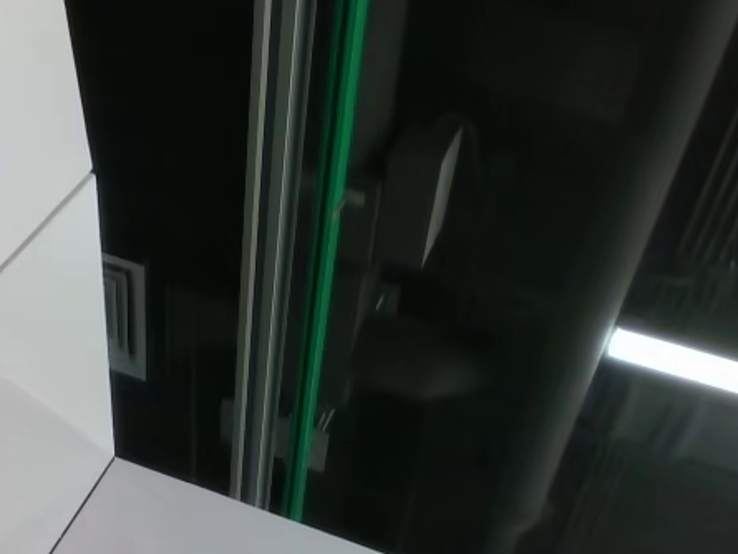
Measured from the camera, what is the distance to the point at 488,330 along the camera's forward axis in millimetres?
3104

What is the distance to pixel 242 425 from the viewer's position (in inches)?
128.94

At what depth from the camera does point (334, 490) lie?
3882 mm

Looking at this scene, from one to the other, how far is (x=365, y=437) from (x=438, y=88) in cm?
146.9

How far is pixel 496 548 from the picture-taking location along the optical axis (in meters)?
3.817

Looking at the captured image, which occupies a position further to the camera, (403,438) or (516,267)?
(403,438)

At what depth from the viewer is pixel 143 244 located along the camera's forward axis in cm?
306.5

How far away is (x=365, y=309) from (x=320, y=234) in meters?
0.482

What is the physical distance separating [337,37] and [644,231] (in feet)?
3.223

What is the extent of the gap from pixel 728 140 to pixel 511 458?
1.355 meters

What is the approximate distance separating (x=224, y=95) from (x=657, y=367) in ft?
5.129

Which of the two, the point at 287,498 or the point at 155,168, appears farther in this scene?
the point at 287,498

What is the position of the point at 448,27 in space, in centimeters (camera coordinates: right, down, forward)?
(19.1, -60.5, 248.6)

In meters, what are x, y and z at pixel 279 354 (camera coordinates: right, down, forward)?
(-0.275, 0.238, 3.089)

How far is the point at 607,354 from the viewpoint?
3184 mm

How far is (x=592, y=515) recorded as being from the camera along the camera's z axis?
3800 millimetres

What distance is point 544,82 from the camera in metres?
2.522

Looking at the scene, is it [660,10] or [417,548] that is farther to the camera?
[417,548]

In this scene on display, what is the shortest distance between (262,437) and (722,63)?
70.57 inches

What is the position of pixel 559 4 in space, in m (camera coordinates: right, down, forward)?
(0.437, -0.629, 2.387)

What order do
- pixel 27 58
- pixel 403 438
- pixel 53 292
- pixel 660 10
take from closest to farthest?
1. pixel 27 58
2. pixel 53 292
3. pixel 660 10
4. pixel 403 438

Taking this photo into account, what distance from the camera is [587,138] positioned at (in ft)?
8.488

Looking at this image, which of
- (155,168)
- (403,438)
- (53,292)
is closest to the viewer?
(53,292)
